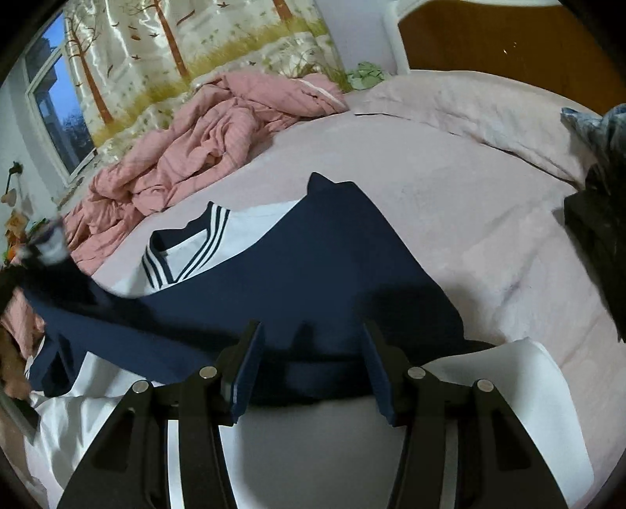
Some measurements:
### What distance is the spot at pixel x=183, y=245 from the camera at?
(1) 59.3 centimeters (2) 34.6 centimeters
2

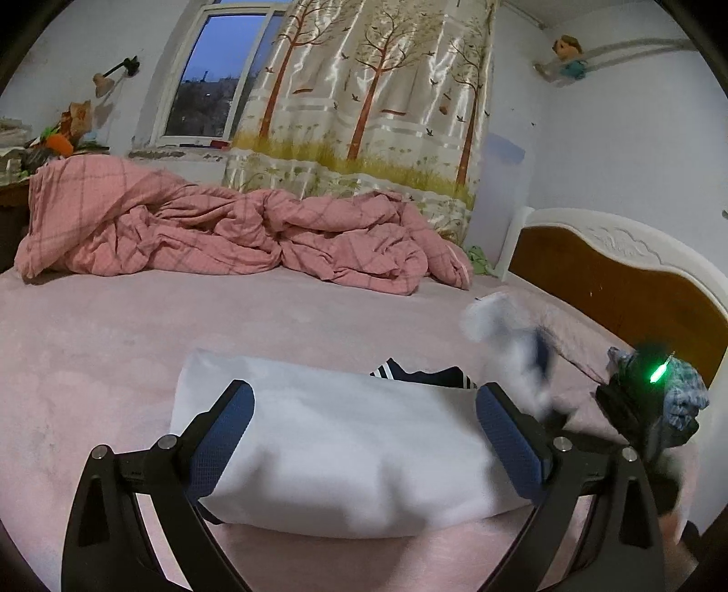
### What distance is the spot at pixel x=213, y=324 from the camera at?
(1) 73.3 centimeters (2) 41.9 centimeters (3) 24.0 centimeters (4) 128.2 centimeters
2

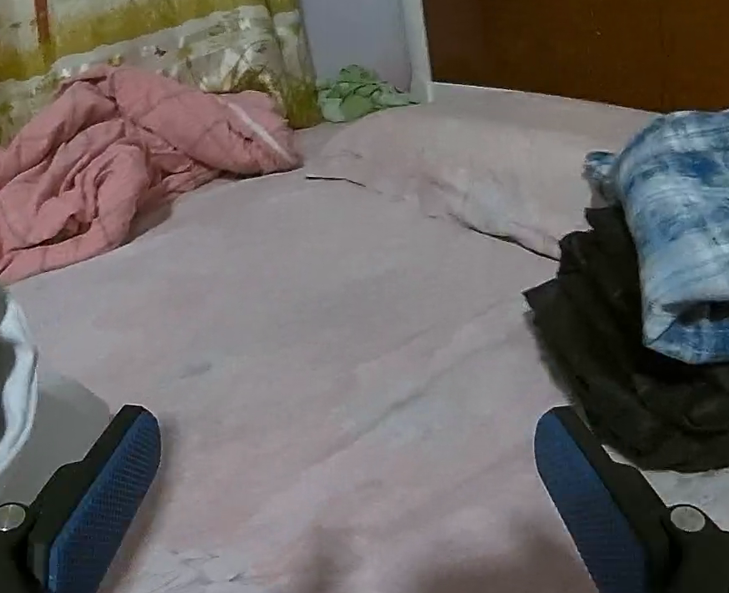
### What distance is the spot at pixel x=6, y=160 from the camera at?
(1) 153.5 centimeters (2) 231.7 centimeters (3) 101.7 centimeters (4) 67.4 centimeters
4

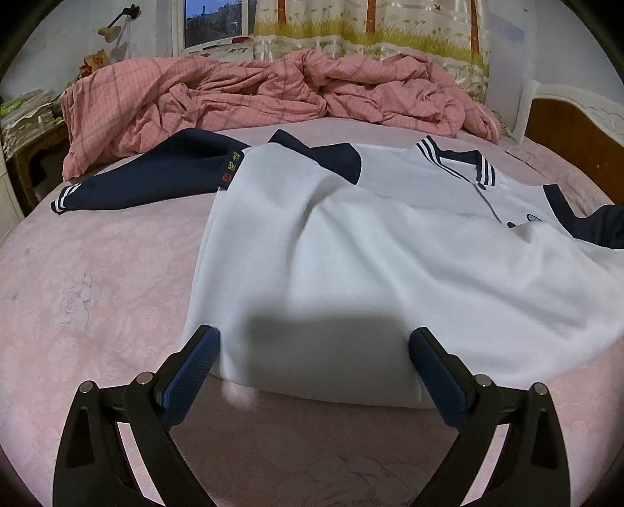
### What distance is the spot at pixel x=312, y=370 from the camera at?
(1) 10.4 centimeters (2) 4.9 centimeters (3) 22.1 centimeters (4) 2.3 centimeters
1

